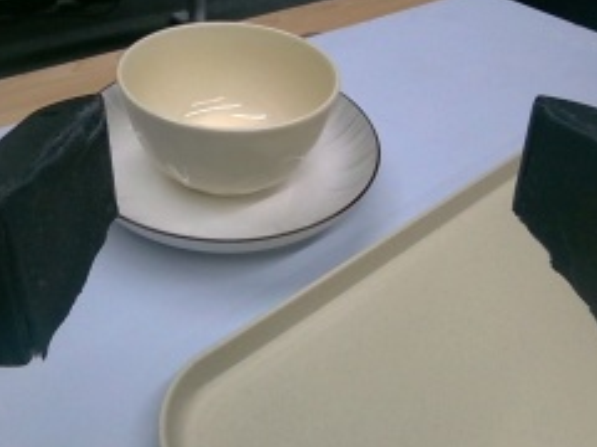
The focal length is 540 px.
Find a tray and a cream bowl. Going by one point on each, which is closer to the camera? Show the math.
Tray: at (441, 348), depth ≈ 24.3 cm
Cream bowl: at (230, 83), depth ≈ 35.2 cm
Compare the depths: 24.3 < 35.2
Closer to the camera: tray
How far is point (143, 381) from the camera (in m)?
0.221
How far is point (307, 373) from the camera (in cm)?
22.8
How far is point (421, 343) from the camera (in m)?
0.245
